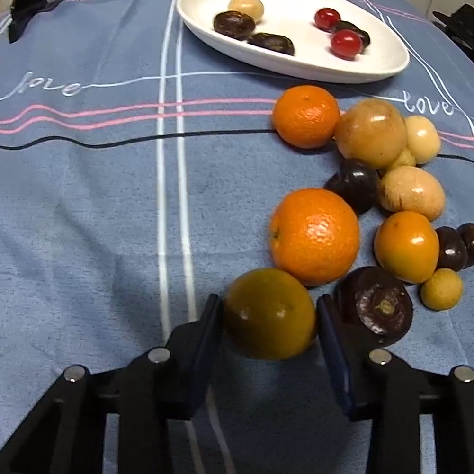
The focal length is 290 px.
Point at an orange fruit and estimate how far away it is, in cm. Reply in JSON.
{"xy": [314, 235], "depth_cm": 12.3}
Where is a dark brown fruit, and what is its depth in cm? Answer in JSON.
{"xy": [372, 299], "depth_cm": 13.2}
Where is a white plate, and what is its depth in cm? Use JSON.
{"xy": [290, 6], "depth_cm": 30.5}
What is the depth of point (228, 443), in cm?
10.2
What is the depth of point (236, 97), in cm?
20.5
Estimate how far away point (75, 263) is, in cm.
12.3
